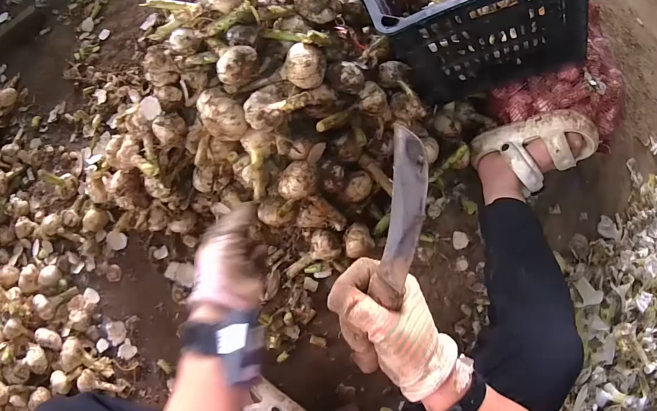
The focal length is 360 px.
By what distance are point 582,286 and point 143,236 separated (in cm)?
87.6

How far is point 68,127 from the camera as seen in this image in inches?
24.63

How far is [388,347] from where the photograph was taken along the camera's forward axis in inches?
9.59

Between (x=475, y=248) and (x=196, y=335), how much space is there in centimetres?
52.2

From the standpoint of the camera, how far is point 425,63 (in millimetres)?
470

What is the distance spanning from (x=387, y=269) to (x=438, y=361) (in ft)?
0.288

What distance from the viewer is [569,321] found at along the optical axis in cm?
34.3

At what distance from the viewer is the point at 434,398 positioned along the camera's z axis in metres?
0.258

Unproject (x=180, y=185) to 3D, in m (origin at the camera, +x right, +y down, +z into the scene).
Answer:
(-0.229, -0.036, 0.518)

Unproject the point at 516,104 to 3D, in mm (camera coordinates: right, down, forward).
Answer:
(320, -181, 529)

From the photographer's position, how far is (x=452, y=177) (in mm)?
650

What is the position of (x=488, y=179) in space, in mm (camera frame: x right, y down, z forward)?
(276, -53, 571)

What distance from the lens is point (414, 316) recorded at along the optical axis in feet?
0.842

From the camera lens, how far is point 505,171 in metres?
0.542

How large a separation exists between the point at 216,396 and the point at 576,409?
2.629ft

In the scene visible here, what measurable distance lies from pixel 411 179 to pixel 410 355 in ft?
0.434

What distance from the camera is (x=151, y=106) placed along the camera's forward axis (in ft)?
1.518

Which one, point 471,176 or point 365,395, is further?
point 471,176

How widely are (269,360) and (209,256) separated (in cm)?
31.3
